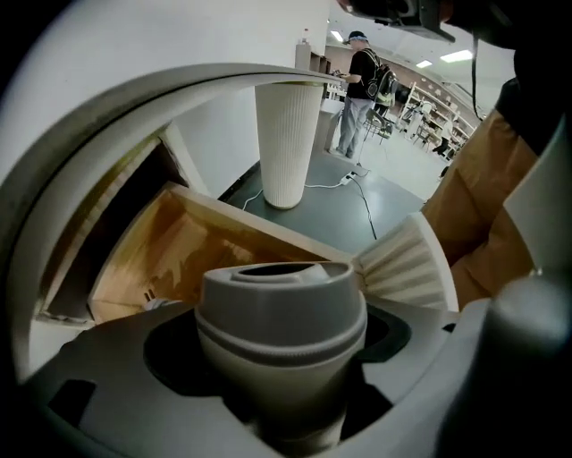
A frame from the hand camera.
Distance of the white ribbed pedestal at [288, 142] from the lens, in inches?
19.4
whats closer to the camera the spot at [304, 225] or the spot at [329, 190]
spot at [304, 225]
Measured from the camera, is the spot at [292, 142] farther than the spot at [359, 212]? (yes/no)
No.
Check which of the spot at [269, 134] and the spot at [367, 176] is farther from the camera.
spot at [367, 176]
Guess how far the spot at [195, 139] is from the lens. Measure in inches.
16.3
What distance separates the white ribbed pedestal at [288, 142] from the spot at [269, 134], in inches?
3.2
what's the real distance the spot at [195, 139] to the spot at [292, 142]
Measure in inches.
15.4
